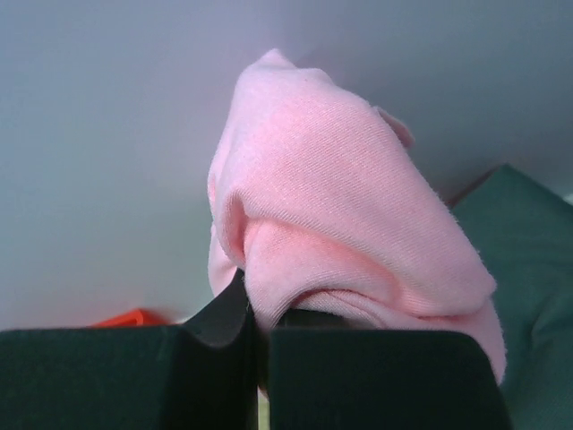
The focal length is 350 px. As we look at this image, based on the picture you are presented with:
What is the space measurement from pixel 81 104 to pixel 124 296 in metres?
0.32

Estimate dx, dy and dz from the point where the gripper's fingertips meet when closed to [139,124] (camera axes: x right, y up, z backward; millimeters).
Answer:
(-76, 71, -43)

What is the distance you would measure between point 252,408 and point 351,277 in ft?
0.12

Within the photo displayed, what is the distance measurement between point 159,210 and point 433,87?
0.21 m

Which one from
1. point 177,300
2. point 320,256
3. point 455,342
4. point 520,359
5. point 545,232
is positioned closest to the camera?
point 455,342

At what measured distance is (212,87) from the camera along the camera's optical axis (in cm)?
17.7

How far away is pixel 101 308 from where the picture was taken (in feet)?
1.55

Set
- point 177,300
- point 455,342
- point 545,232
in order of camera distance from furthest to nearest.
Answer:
point 177,300
point 545,232
point 455,342

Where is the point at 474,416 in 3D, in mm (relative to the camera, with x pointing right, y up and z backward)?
(15, -17, -29)

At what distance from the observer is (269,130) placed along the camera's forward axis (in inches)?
3.86

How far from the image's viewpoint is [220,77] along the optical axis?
0.17 metres

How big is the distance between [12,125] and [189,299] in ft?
1.09

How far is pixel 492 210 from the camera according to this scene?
0.27 metres

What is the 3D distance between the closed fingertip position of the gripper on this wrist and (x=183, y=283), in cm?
30.0

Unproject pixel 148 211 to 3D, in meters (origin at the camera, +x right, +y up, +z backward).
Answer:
(-0.109, 0.004, -0.271)

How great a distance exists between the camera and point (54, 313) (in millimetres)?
469

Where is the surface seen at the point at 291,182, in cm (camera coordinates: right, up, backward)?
(0.1, 0.9, -9.0)

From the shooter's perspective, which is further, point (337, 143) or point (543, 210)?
point (543, 210)

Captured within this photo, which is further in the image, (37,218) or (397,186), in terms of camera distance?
(37,218)

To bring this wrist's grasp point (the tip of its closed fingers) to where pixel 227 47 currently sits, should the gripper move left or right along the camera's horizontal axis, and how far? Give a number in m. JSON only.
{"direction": "left", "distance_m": 0.022}

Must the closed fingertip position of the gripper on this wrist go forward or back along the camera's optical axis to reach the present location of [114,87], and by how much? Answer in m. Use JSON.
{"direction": "forward", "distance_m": 0.020}

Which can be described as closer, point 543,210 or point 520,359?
point 520,359

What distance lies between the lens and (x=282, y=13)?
0.486 feet

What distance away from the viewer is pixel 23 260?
0.32 meters

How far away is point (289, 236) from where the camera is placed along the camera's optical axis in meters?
0.09

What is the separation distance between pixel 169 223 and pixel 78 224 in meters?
0.07

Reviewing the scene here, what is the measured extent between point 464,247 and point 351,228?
0.03 m
